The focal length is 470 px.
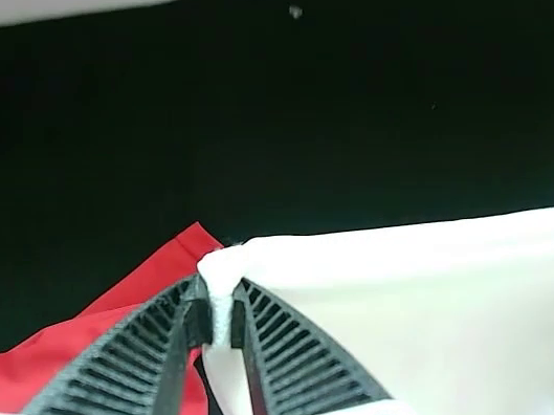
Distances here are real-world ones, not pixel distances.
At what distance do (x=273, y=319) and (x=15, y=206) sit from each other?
29.7 centimetres

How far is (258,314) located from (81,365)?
0.039m

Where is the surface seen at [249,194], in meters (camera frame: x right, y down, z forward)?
(-0.019, -0.009, 0.323)

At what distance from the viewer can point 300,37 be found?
1.126 ft

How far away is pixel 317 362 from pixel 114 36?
321 mm

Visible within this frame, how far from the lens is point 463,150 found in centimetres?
31.9

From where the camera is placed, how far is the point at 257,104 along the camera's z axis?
33.8 cm

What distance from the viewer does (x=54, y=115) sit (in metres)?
0.343

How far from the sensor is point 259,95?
0.339m

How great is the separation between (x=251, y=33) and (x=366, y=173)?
132 mm

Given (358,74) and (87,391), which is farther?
(358,74)

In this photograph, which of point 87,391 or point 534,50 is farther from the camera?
point 534,50

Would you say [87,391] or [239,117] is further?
[239,117]

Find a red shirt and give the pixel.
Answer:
(36,366)

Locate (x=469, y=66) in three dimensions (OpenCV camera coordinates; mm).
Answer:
(135, -99, 337)

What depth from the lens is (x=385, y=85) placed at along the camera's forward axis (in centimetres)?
33.5

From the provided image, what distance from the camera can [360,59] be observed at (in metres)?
0.339

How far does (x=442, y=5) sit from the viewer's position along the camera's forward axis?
0.342 metres
